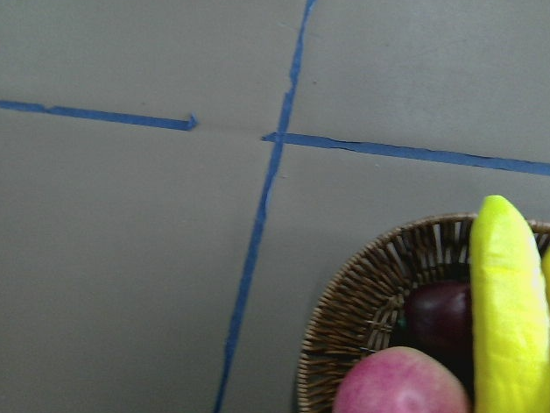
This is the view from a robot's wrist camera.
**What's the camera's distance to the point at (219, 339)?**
About 35.0 cm.

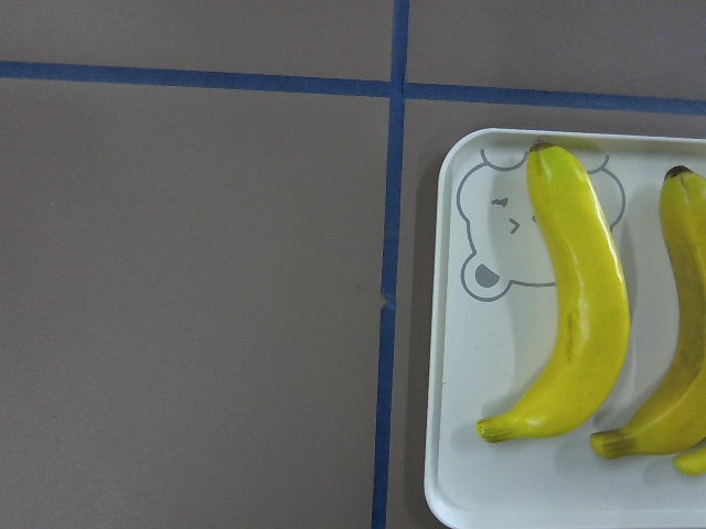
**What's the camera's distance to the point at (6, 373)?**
About 32.6 cm.

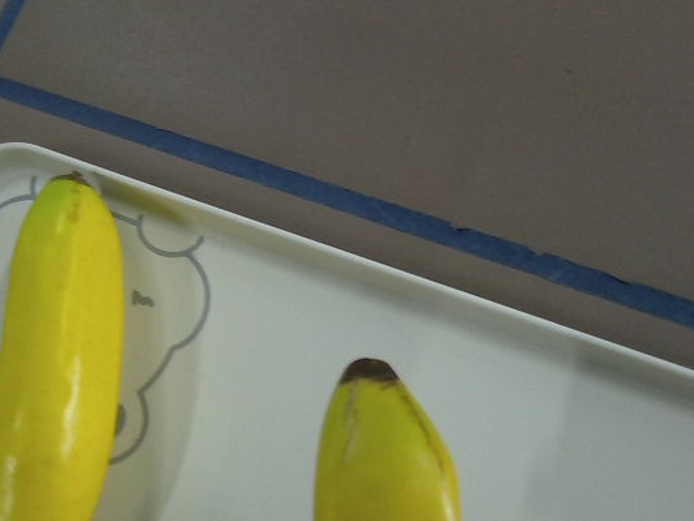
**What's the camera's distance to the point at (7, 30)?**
About 29.7 cm.

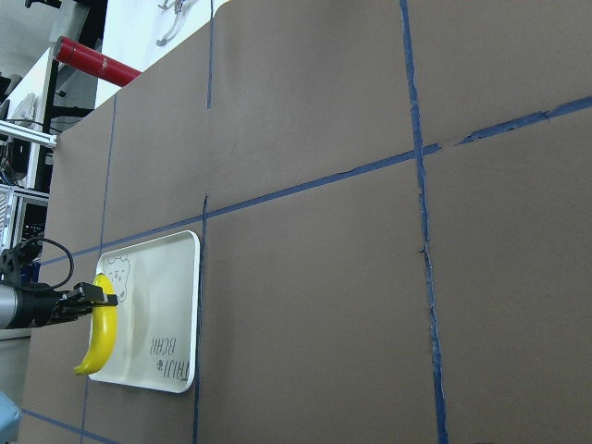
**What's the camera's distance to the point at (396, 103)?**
About 51.1 cm.

